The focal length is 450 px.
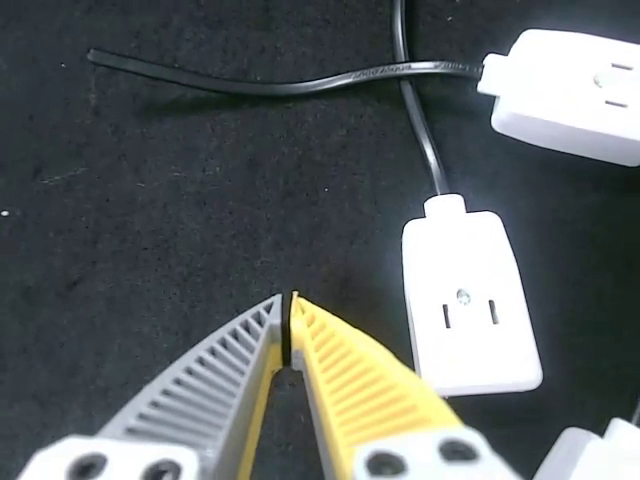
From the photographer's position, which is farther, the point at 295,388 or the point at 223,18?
the point at 223,18

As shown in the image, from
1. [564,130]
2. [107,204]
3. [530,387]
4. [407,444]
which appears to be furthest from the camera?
[107,204]

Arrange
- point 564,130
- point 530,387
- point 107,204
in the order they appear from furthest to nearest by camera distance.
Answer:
point 107,204, point 564,130, point 530,387

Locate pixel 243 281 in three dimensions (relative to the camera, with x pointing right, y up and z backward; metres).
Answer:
(-0.022, -0.016, -0.149)

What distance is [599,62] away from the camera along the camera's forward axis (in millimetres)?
130

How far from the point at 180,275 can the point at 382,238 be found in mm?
68

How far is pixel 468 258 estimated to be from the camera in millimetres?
124

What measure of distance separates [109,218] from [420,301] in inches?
4.26

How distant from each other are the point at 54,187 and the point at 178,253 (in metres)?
0.053

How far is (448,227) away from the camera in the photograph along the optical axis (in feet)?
0.415

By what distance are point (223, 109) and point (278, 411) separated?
103mm

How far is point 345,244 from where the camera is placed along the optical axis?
0.485ft

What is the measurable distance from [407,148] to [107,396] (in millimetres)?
127

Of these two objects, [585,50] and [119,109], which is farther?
[119,109]

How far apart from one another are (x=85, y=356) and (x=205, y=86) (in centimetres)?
10.1

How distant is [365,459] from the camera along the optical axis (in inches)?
2.81

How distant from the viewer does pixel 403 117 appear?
6.09 inches

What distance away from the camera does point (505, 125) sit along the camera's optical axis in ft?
0.463

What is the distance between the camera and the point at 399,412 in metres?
0.083

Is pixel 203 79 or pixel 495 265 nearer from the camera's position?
pixel 495 265

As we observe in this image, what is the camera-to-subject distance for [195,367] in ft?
0.316

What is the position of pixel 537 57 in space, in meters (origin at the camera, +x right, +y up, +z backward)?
(0.066, 0.051, -0.133)

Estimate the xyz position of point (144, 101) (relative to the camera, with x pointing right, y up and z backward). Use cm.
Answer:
(-6.0, 4.8, -16.5)
